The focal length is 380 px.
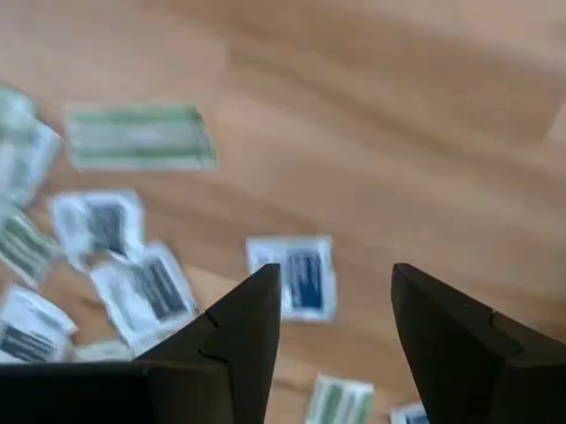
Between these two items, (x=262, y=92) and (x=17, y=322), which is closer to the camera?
(x=262, y=92)

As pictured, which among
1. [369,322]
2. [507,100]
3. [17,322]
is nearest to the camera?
[507,100]

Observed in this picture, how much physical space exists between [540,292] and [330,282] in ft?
0.38

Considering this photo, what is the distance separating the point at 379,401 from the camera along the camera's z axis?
224mm

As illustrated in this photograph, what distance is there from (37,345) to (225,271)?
13.7 cm

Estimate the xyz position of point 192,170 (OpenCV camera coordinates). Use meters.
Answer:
(-0.050, -0.023, 0.217)

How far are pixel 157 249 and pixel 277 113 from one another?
0.344ft

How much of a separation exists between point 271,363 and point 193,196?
0.14m

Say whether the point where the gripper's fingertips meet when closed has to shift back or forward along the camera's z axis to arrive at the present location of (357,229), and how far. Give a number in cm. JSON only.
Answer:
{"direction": "forward", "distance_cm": 10.0}

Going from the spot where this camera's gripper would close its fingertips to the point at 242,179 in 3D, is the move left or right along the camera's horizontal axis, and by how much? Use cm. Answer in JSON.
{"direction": "left", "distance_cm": 3.9}

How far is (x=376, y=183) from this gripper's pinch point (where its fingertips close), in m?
0.11

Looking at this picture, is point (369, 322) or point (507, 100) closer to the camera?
point (507, 100)

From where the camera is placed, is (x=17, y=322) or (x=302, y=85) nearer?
(x=302, y=85)

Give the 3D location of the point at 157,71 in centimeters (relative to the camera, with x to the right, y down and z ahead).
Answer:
(-6.8, -7.7, 21.1)

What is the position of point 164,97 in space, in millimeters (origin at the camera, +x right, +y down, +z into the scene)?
(-65, -63, 213)

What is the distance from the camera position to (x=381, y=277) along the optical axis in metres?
0.21

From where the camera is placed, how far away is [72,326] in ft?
0.81

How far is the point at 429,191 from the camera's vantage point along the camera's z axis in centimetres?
19.9

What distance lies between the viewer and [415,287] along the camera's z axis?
0.279 feet

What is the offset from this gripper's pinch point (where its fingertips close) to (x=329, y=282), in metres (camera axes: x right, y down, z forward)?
(0.010, 0.021, 0.107)

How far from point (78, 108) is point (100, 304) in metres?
0.12

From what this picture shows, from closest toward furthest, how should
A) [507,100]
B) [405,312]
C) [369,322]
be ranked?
[405,312], [507,100], [369,322]

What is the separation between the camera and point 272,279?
0.09m

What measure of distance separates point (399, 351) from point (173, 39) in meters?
0.21

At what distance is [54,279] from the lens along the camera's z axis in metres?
0.24

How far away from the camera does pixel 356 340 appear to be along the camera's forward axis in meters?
0.22

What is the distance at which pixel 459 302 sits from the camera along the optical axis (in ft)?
0.25
